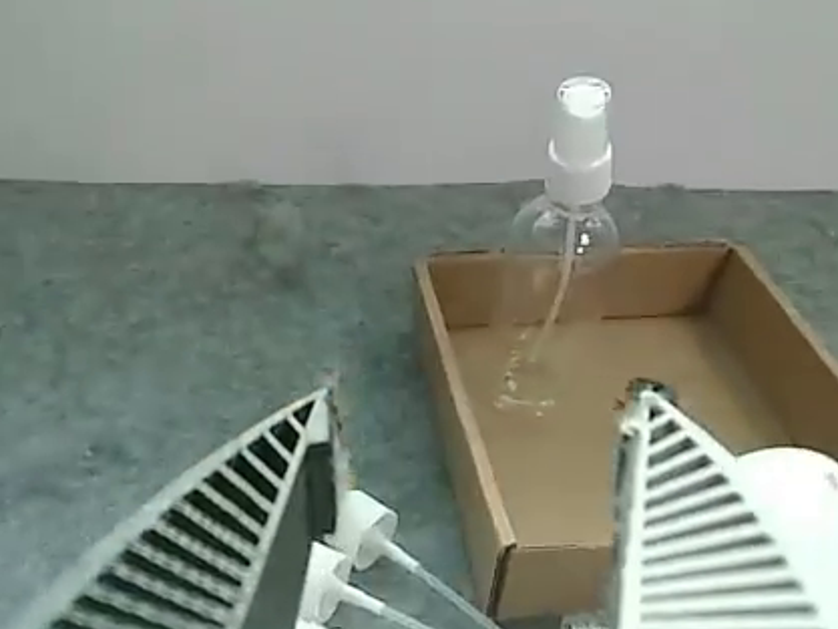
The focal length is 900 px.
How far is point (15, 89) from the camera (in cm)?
47.0
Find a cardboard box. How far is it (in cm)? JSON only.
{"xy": [696, 318], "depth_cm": 42.9}
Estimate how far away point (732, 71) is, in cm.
48.1
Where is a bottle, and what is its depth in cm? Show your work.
Location: (561, 230)
Opposite edges: (512, 230), (607, 263)
Apparent size = √((607 - 512)² + (263 - 230)²) = 101 px
Physical size ≈ 3.8 cm
Depth = focal length · physical size / apparent size = 900 · 3.8 / 101 = 33.9 cm
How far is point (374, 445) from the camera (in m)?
0.364
